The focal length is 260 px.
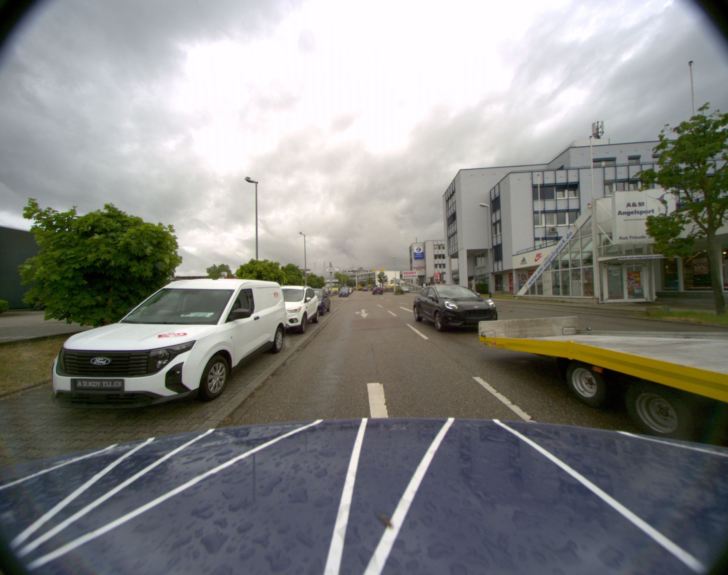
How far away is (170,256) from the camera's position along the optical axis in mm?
6267

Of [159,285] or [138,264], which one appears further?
[159,285]

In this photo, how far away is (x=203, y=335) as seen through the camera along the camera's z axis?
3655 millimetres

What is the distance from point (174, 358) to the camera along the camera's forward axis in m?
3.08

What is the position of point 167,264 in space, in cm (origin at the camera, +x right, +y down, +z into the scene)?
(-471, -62, 608)

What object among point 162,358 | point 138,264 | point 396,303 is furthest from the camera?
point 396,303

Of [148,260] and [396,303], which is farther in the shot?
[396,303]

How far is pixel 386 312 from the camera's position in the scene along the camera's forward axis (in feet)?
52.9

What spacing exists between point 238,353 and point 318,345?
11.5 feet

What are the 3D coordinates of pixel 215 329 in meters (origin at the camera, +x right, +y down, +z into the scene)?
(-2.28, 0.59, 3.89)

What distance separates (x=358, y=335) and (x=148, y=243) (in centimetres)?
619

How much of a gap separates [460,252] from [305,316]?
3141 centimetres

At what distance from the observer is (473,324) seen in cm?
741

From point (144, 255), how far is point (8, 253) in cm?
2277

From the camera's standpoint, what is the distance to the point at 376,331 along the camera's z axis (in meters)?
9.67

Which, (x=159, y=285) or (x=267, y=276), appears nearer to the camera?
(x=159, y=285)

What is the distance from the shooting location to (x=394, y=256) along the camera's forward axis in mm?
61043

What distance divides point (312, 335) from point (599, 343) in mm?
7864

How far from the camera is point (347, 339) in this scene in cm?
843

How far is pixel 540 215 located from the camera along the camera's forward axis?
98.4 feet

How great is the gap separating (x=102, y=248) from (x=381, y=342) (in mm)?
6643

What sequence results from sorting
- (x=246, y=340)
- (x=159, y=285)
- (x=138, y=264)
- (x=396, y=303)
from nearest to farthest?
(x=246, y=340) < (x=138, y=264) < (x=159, y=285) < (x=396, y=303)

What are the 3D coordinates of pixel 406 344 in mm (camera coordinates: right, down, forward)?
(1148, 1526, 7198)
